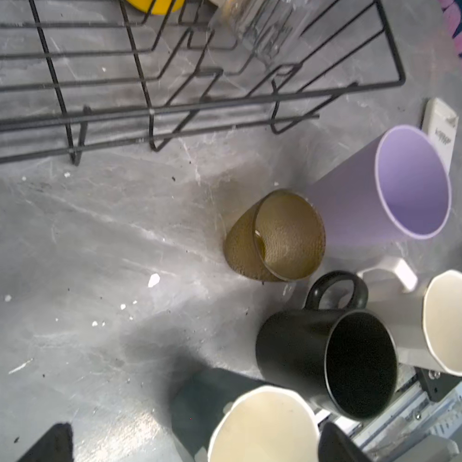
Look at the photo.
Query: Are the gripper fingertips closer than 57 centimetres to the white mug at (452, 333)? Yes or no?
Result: yes
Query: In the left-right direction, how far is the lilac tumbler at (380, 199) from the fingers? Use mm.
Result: right: 138 millimetres
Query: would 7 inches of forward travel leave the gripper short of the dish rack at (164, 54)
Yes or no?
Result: yes
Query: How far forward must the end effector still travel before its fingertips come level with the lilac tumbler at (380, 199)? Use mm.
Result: roughly 161 millimetres
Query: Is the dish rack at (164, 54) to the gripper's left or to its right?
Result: left
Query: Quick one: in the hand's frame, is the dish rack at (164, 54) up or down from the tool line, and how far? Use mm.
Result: up: 125 millimetres
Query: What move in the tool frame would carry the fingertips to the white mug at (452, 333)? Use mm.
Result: right: 240 millimetres, down: 95 millimetres, forward: 167 millimetres
